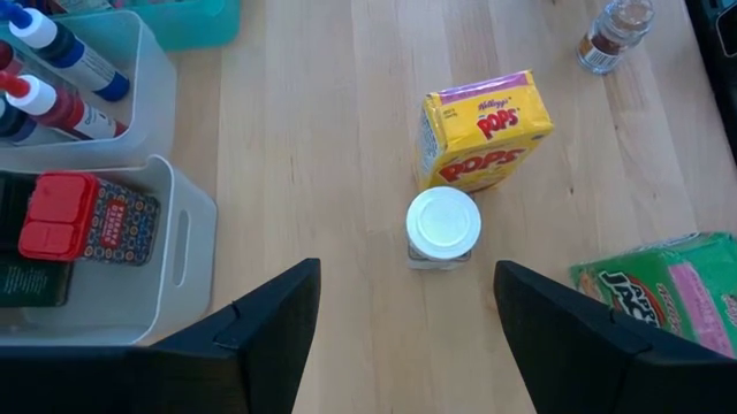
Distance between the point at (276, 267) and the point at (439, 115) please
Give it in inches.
7.9 inches.
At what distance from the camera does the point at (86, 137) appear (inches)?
13.0 inches.
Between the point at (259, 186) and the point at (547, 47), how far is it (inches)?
12.3 inches.
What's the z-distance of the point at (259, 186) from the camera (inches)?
13.9 inches.
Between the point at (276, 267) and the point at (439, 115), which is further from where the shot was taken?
The point at (276, 267).
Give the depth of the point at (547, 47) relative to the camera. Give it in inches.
14.3 inches.
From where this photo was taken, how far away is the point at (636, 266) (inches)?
8.8 inches.
